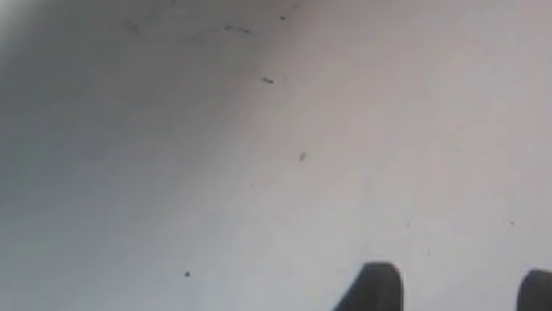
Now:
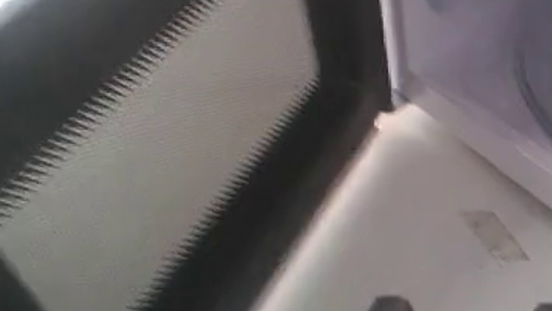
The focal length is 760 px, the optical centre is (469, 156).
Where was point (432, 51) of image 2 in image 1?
out of view
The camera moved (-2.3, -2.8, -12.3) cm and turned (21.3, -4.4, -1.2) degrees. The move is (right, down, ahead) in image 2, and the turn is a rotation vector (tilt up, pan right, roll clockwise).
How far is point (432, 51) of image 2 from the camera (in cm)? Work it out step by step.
Match in image 1: out of view, so can't triangulate
Estimated depth ~ 47.3 cm
